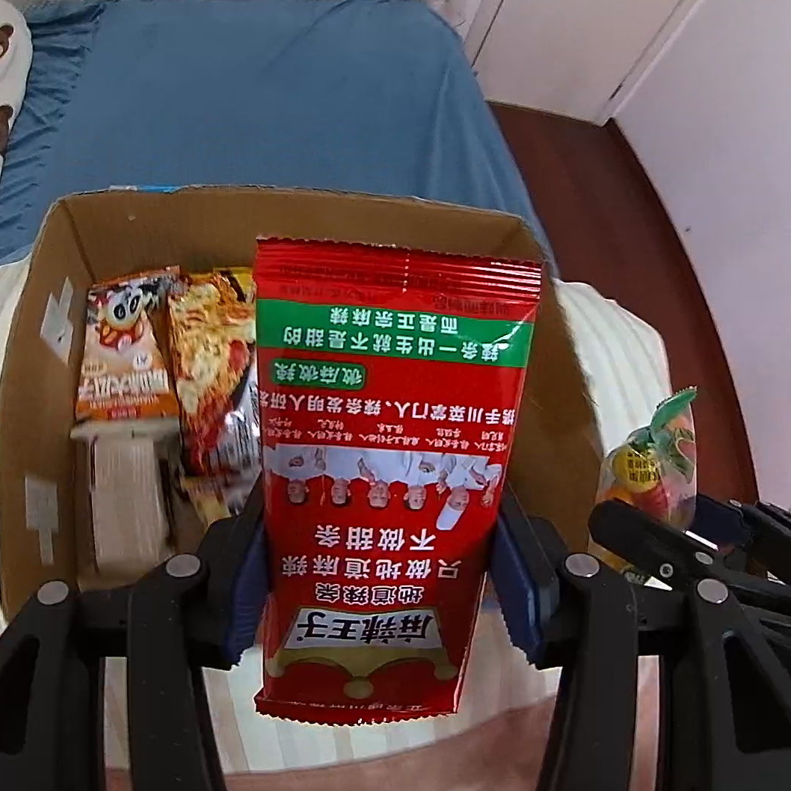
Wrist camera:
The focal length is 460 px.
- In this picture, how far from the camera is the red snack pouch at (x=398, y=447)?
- ~9.2 centimetres
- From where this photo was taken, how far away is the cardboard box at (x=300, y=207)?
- ~30.4 centimetres
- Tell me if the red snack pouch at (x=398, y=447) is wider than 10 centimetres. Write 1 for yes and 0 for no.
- 0
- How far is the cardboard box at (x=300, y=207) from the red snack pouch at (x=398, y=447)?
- ~25.1 centimetres
